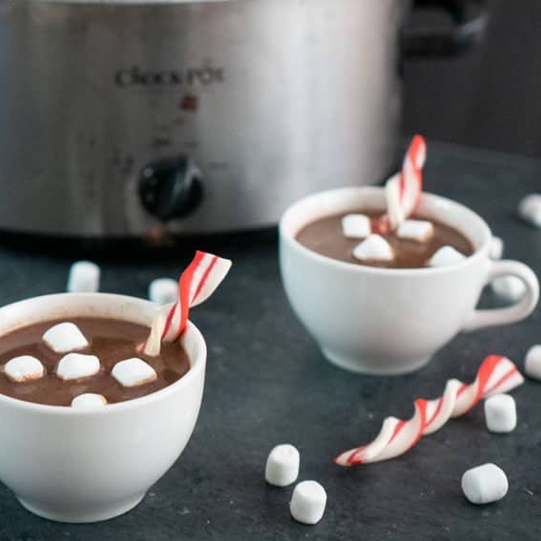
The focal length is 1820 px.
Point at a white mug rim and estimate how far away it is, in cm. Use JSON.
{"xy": [66, 410], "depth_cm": 59.7}
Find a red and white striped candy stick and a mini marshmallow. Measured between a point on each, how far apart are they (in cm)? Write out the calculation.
Red and white striped candy stick: at (436, 412), depth ≈ 69.9 cm
Mini marshmallow: at (484, 484), depth ≈ 65.8 cm
Offset in the image plane ≈ 2.6 cm
Depth offset = 69.9 − 65.8 = 4.1 cm
Distance = √(offset in the image plane² + depth offset²) = √(2.6² + 4.1²) = 4.9 cm
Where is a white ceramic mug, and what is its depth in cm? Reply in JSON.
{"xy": [391, 295], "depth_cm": 70.5}
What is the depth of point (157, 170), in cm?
79.2
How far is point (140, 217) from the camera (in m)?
0.809
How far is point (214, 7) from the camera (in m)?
0.767
